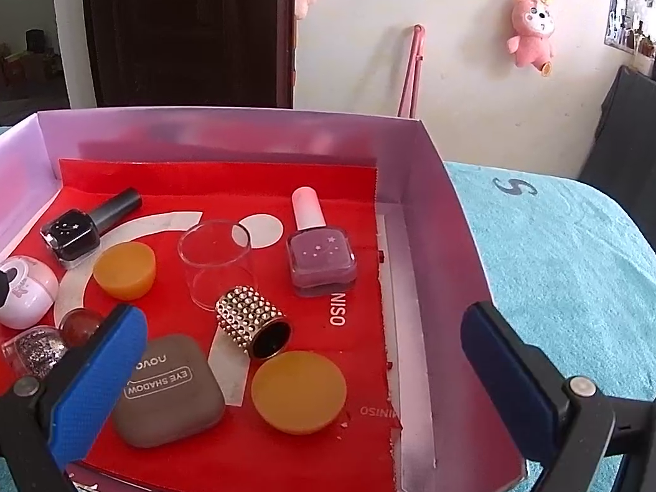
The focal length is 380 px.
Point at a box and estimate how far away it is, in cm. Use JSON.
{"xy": [458, 459], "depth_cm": 10.4}
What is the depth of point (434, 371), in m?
0.149
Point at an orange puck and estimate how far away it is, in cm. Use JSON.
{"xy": [299, 389], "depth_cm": 13.4}
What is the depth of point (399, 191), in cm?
26.0
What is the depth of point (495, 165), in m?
1.225
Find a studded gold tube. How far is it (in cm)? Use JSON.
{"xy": [257, 328], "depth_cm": 15.2}
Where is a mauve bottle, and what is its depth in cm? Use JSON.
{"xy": [320, 254], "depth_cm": 19.7}
